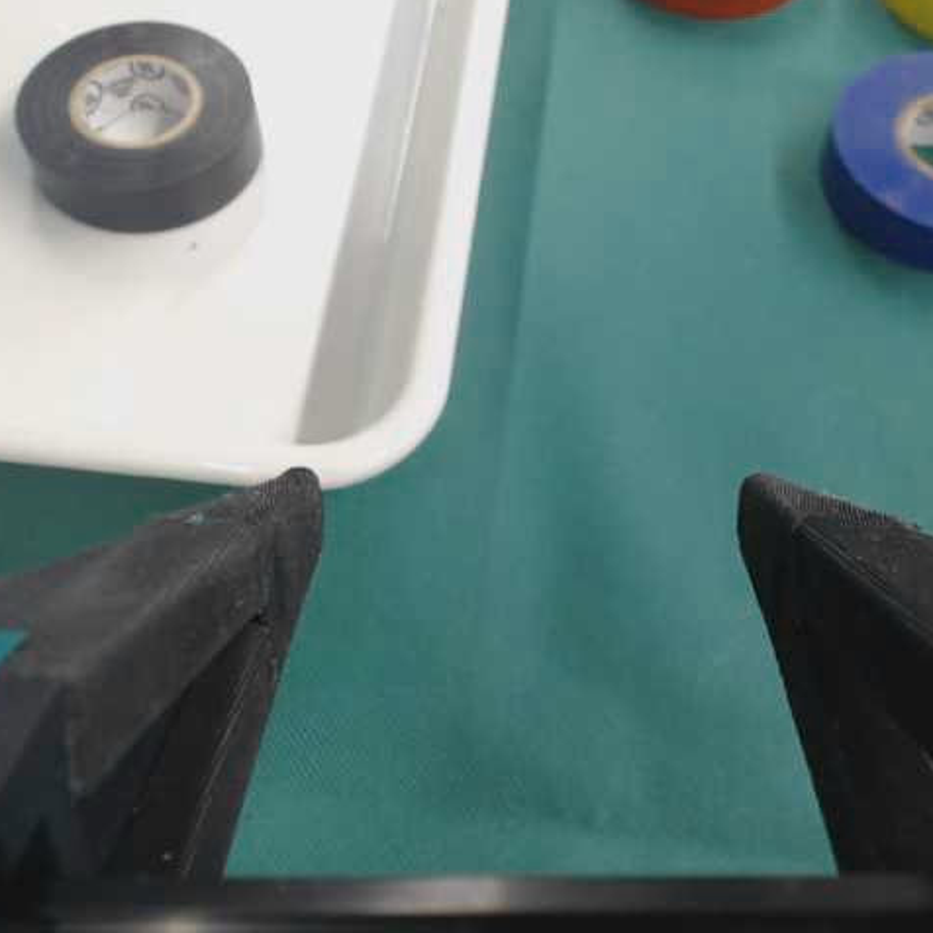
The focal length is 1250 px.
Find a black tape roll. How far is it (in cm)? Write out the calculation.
Location: (138, 118)
Edges: (26, 149), (253, 104)
Apparent span = √((253 - 26)² + (149 - 104)²) = 231 px
True span ≈ 6.4 cm
Distance = focal length × true span / apparent span = 1250 × 6.4 / 231 = 34.6 cm
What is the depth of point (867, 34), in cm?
42.0
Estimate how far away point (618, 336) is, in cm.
35.0
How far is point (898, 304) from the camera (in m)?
0.362
